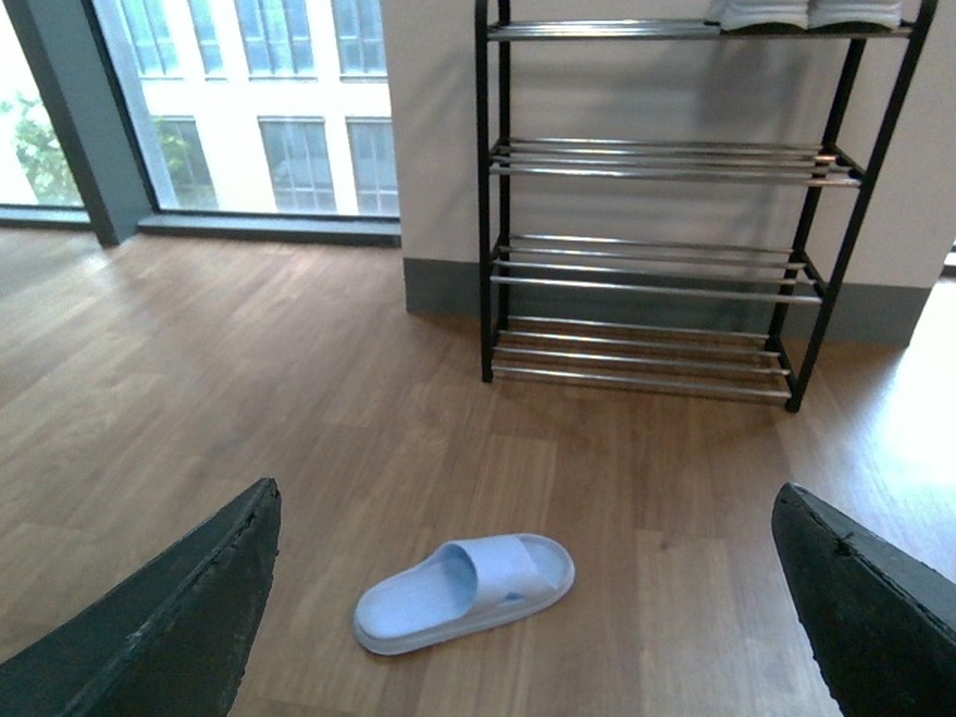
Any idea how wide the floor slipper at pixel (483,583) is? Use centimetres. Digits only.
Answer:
10.0
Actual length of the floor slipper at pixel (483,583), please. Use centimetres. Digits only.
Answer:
25.0
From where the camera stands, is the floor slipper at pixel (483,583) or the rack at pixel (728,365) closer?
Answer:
floor slipper
